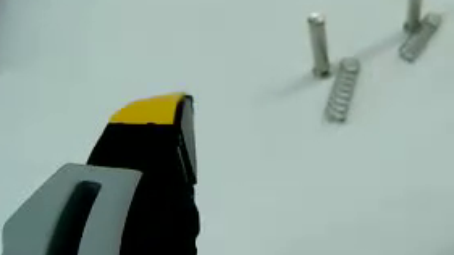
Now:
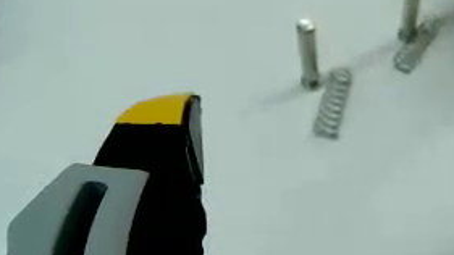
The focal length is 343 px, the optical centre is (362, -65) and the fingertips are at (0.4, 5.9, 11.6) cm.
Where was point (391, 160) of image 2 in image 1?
[396, 145]
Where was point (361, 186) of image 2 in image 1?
[367, 170]
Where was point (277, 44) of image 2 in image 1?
[285, 38]
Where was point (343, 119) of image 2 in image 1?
[351, 107]
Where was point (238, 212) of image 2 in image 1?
[246, 199]
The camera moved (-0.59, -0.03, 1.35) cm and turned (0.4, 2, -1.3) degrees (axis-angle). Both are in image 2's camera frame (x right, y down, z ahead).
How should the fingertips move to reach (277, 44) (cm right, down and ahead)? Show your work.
Same point in image 1: (285, 38)
Lens distortion: small
With the camera's turn undone = (285, 38) rotated by (-0.4, -2, 1.3) degrees = (270, 40)
Disparity in x = 270 - 277 = -7 px, too small to triangulate
Depth by eye ≈ 26.6 cm
Right of the camera ≈ -7.0 cm
Down from the camera ≈ 9.0 cm
From the fingertips = (right, down, depth) - fingertips = (-7.0, 9.0, 26.6) - (0.4, 5.9, 11.6) = (-7.4, 3.1, 15.0) cm
Between the fingers? no
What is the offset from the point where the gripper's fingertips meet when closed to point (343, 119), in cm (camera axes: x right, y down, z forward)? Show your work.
Same point in image 1: (351, 107)
Lens distortion: too large to triangulate
Depth by eye ≈ 20.6 cm
Right of the camera ≈ -1.3 cm
Down from the camera ≈ 12.3 cm
From the fingertips = (right, down, depth) - fingertips = (-1.3, 12.3, 20.6) - (0.4, 5.9, 11.6) = (-1.7, 6.4, 9.0) cm
Between the fingers? no
